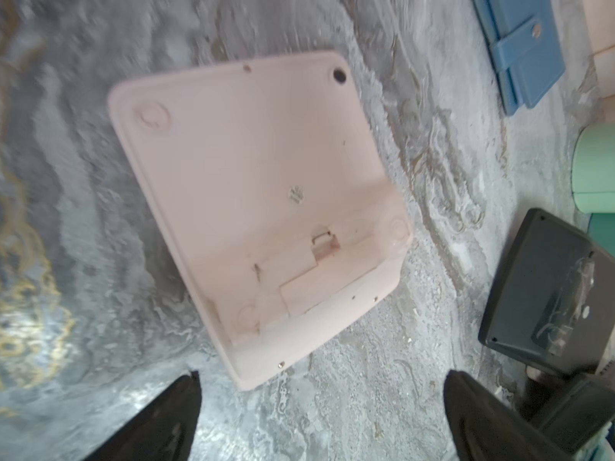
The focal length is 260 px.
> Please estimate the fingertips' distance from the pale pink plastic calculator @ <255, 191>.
Approximately 3.1 in
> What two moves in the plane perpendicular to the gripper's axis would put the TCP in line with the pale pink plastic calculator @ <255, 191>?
Left by 1.2 in, up by 2.0 in
